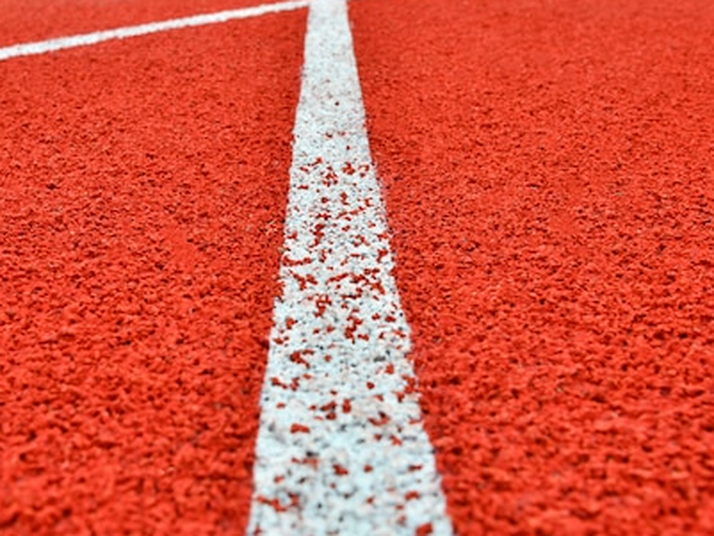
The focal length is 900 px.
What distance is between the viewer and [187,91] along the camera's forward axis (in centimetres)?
308

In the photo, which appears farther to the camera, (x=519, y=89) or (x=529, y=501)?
(x=519, y=89)

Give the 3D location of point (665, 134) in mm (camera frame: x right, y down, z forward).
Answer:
(872, -381, 2634)

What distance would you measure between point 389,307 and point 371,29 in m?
3.03

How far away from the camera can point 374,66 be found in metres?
3.55

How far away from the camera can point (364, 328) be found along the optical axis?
59.9 inches

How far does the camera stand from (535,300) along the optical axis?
1.64 metres

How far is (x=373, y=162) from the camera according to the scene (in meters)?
2.40

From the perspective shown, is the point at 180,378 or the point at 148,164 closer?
the point at 180,378

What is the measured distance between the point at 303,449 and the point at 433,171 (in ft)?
4.10

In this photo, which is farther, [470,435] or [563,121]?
[563,121]

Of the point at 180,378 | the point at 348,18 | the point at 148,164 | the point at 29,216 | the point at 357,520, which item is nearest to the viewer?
the point at 357,520

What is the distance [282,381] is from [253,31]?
3.23 metres

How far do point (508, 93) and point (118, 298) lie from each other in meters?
1.88

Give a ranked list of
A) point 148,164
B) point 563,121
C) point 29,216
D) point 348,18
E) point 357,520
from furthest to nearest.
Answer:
point 348,18
point 563,121
point 148,164
point 29,216
point 357,520

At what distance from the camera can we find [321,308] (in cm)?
159

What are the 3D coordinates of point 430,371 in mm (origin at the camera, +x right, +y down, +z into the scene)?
(110, 157, 1393)

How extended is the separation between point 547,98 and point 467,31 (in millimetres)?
1348

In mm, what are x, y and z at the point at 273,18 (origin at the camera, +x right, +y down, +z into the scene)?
(-438, -1308, 4660)

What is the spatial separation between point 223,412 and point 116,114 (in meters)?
1.75

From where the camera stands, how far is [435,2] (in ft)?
17.2

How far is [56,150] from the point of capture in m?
2.42

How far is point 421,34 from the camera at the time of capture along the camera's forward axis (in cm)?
419
